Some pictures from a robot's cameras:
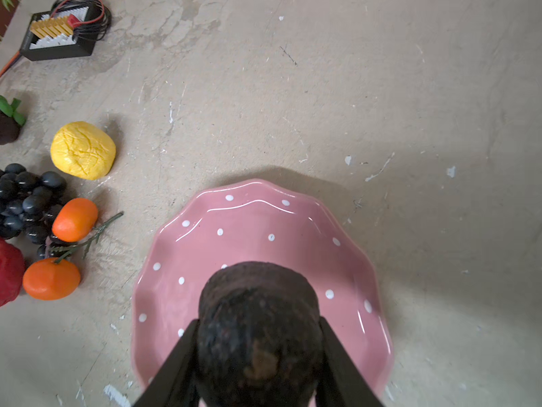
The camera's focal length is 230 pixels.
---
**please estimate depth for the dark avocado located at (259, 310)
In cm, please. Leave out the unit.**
6.5

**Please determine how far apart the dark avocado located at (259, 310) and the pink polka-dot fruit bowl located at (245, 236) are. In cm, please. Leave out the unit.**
12.8

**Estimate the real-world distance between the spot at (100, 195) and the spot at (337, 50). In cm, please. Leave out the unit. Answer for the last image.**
29.3

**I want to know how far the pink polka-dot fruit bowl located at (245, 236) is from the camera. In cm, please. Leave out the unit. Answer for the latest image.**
19.2

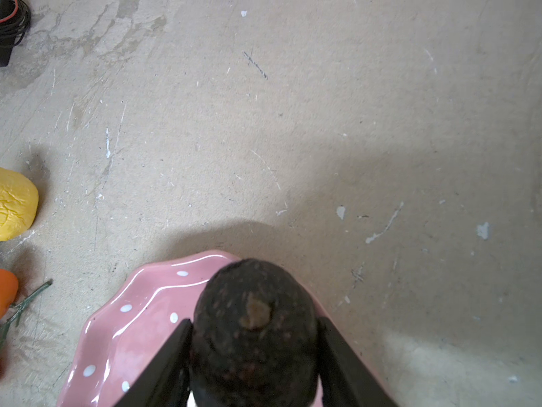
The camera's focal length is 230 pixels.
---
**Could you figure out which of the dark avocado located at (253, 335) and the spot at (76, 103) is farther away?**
spot at (76, 103)

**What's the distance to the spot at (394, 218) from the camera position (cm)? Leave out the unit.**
13.9

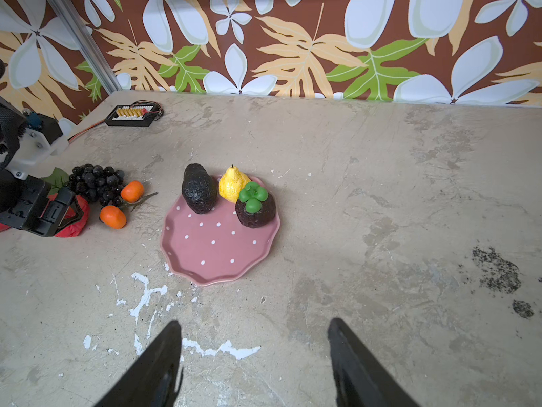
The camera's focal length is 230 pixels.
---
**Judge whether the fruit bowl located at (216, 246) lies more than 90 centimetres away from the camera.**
no

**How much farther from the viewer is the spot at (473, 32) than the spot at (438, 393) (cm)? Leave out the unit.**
18.0

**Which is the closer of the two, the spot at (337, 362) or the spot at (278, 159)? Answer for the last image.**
spot at (337, 362)

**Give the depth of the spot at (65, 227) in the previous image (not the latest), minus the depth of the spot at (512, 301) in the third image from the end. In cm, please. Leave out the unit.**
2.5

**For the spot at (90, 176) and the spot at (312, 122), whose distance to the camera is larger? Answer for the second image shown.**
spot at (90, 176)

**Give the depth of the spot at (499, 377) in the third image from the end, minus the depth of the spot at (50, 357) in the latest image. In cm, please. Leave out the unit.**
-14.5

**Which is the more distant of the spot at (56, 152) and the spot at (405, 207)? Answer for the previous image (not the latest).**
spot at (56, 152)

